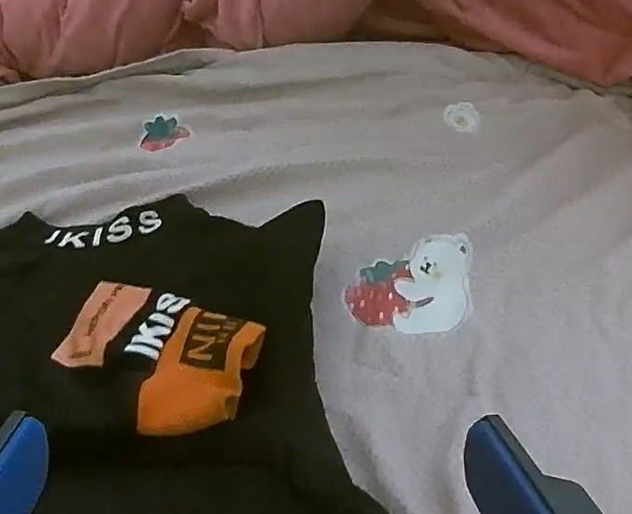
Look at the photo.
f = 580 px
I need to know if point (145,339) is closer than 20 centimeters to the camera.
no

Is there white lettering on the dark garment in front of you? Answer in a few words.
Yes, there is.

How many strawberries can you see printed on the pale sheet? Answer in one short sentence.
There are two strawberries.

What depth would a depth sensor at the camera report for point (533,315)?
roughly 33.0 centimeters

Find the difference in distance from the camera, point (92,219) versus point (339,316).
roughly 9.2 centimeters

Tell me the distance between the camera and the orange-cuffed sleeves at (196,372).
roughly 29.4 centimeters

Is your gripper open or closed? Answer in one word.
Open

